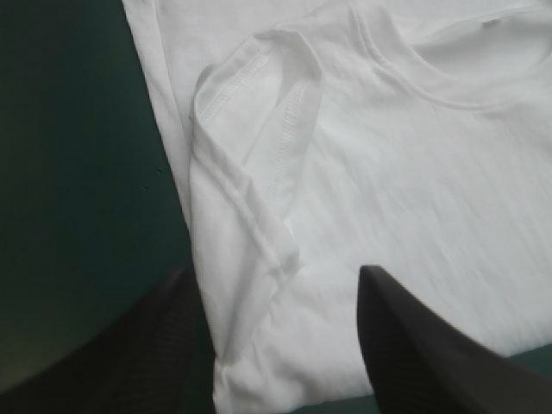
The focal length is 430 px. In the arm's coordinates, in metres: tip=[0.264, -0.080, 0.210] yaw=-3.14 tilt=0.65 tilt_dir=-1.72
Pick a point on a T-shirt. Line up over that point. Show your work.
T-shirt: at (414, 172)
Going straight down, the gripper lands at: (254, 303)
Error right in the image ≈ 0.113 m
Error up in the image ≈ 0.084 m
Image right, in the arm's axes = (cos(yaw), sin(yaw)) = (cos(-3.14), sin(-3.14)) = (-1.000, -0.002)
Image up, in the arm's axes = (-sin(yaw), cos(yaw)) = (0.002, -1.000)
Move = error right × image right + error up × image up = 0.113 × (-1.000, -0.002) + 0.084 × (0.002, -1.000) = (-0.113, -0.084) m
Goal = tip + move = (0.264, -0.080) + (-0.113, -0.084) = (0.151, -0.164) m
Distance to move = √((-0.113)² + (-0.084)²) = 0.141 m
Lined up before moving (within 0.02 m)? 0.141 ≥ 0.02, so no
